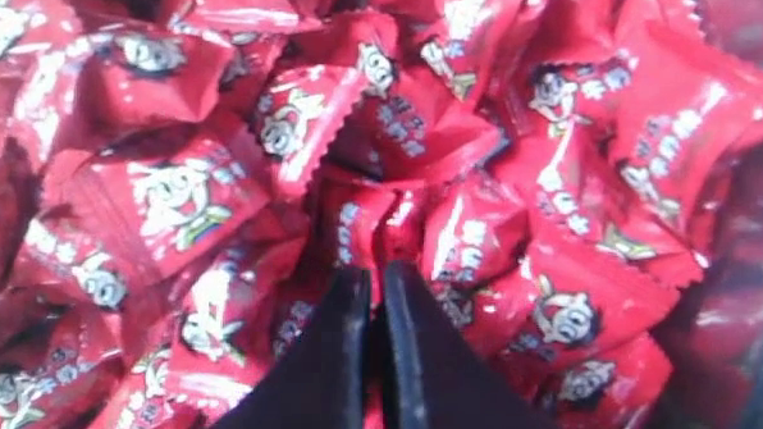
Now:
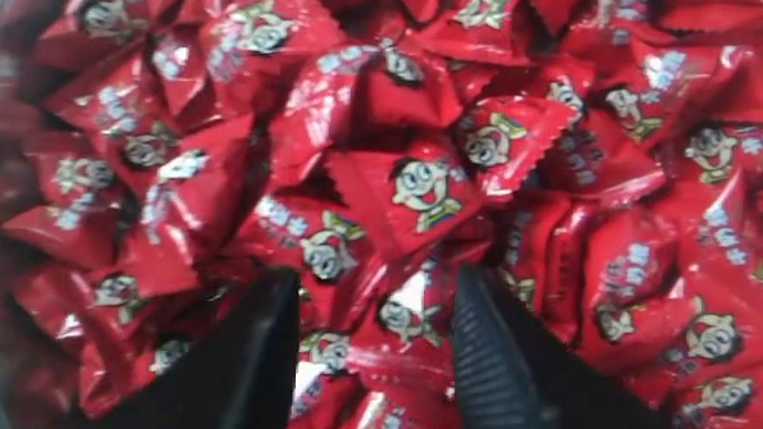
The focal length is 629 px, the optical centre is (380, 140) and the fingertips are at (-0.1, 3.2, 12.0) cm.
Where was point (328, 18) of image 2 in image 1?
[61, 5]
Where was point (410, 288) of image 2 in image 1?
[204, 306]
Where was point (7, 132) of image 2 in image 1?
out of view
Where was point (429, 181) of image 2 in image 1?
[186, 188]
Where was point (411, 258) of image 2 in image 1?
[176, 280]
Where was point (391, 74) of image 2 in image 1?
[129, 67]
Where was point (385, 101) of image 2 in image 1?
[127, 100]
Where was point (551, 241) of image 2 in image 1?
[381, 229]
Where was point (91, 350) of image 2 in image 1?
out of view
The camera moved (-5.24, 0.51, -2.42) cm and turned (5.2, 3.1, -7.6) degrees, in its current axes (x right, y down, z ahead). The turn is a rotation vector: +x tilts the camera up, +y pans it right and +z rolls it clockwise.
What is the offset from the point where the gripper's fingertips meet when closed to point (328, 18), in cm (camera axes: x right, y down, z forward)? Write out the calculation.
In image 1: (61, 5)
Lens distortion: small
Without the rotation = (61, 5) rotated by (-5.2, -3.1, 7.6) degrees = (41, 17)
Parallax in x = 41 − 328 = -287 px
Pixels from centre = 41 − 380 = -339 px
Depth = (focal length × move right − pixels from centre × move ahead) ÷ parallax = (629 × (-5.24) − (-339) × (-2.42)) ÷ (-287) = (-3295.96 − 820.38) ÷ (-287) = -4116.34 ÷ (-287) = 14.3 cm
Right of the camera = (x − centre x) × depth ÷ focal length = (328 − 380) × 14.3 ÷ 629 = -1.2 cm
Down from the camera = (y − centre y) × depth ÷ focal length = (18 − 140) × 14.3 ÷ 629 = -2.8 cm
Offset = (right, down, depth) − fingertips = (-1.2, -2.8, 14.3) − (-0.1, 3.2, 12.0) = (-1.1, -6.0, 2.3) cm
Would the fingertips close on that exact spot? no
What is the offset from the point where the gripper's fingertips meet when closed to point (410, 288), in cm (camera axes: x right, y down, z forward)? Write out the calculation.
In image 1: (204, 306)
Lens distortion: small
Without the rotation = (204, 306) rotated by (-5.2, -3.1, 7.6) degrees = (136, 344)
Parallax in x = 136 − 410 = -274 px
Pixels from centre = 136 − 380 = -244 px
Depth = (focal length × move right − pixels from centre × move ahead) ÷ parallax = (629 × (-5.24) − (-244) × (-2.42)) ÷ (-274) = (-3295.96 − 590.48) ÷ (-274) = -3886.44 ÷ (-274) = 14.2 cm
Right of the camera = (x − centre x) × depth ÷ focal length = (410 − 380) × 14.2 ÷ 629 = 0.7 cm
Down from the camera = (y − centre y) × depth ÷ focal length = (288 − 140) × 14.2 ÷ 629 = 3.3 cm
Offset = (right, down, depth) − fingertips = (0.7, 3.3, 14.2) − (-0.1, 3.2, 12.0) = (0.8, 0.1, 2.2) cm
Would the fingertips close on that exact spot? no
